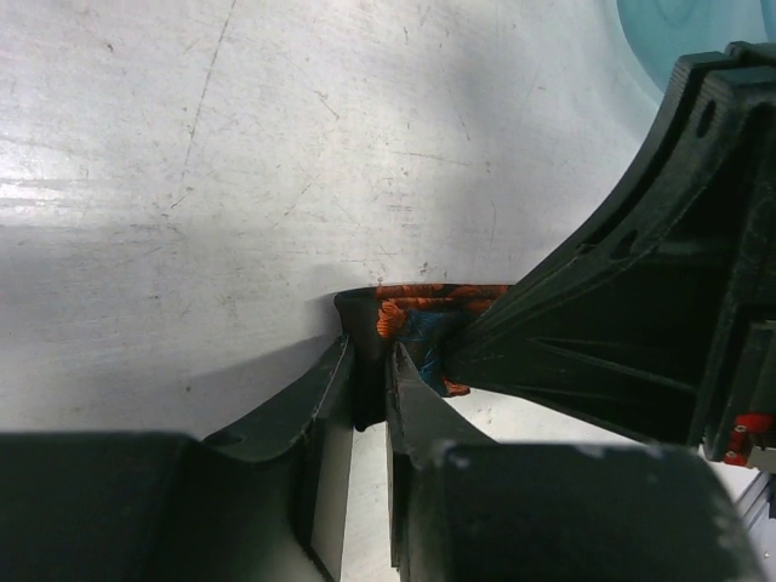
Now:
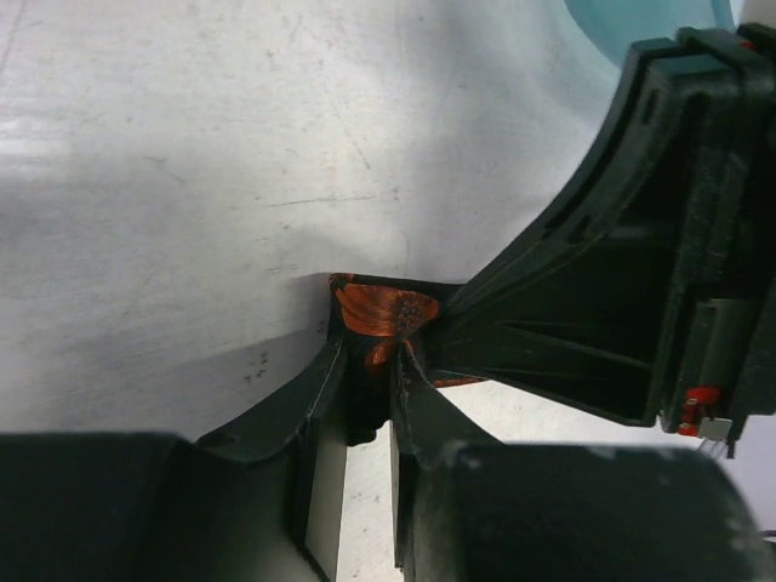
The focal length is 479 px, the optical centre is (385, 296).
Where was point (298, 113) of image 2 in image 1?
[422, 82]
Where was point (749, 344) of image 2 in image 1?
out of view
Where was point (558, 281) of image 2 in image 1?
moved
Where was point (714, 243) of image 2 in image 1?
moved
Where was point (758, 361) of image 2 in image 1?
out of view
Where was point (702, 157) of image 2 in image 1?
moved
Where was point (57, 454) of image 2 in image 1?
on the gripper
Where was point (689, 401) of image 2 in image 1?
moved
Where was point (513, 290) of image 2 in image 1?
moved
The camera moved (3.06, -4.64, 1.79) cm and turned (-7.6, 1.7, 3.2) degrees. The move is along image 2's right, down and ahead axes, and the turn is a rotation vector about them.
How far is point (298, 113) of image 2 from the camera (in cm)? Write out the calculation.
Same point in image 1: (422, 82)
Lens distortion: small
Without the rotation = (422, 82) rotated by (7.6, -1.7, -3.2) degrees = (395, -1)
Disparity in y = -1 − 113 = -114 px
Pixels from centre = -1 − 296 = -297 px
Depth = (focal length × move down − pixels from centre × move ahead) / disparity = (479 × (-4.64) − (-297) × 1.79) / (-114) = (-2222.56 − (-531.63)) / (-114) = -1690.93 / (-114) = 14.8 cm
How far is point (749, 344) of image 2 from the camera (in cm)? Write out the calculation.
Same point in image 1: out of view, so can't triangulate
Depth by eye ≈ 11.3 cm
